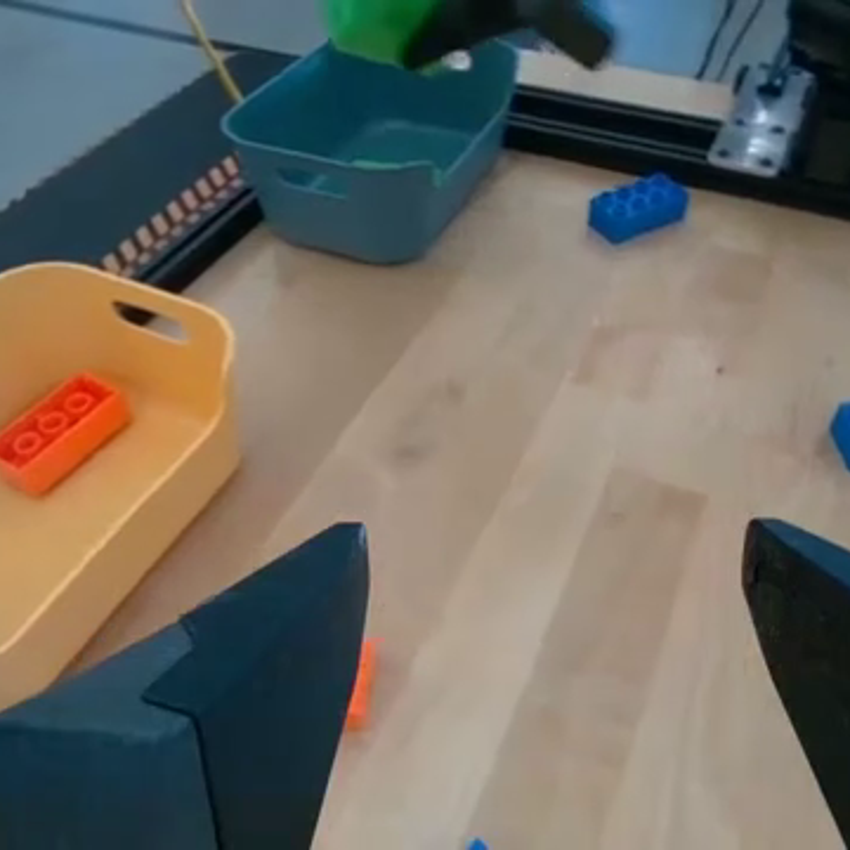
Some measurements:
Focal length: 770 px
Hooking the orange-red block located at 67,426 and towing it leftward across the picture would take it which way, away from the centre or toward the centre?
away from the centre
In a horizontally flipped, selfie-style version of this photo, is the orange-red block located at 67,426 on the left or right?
right
